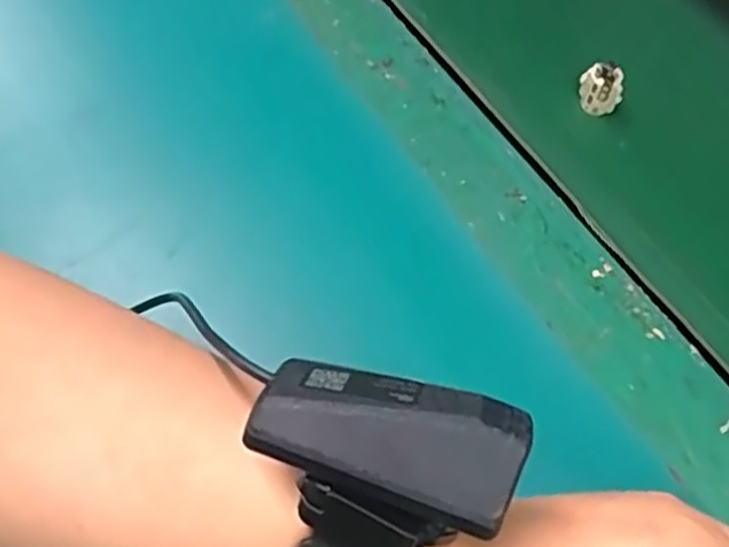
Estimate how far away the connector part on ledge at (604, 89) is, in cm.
36.3
